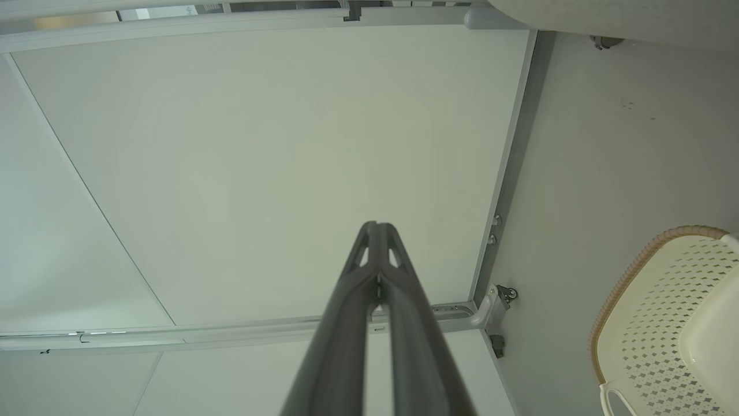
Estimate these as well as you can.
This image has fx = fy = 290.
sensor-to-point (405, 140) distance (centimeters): 75
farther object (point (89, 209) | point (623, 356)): point (89, 209)
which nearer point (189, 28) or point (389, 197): point (189, 28)
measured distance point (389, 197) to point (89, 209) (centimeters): 88
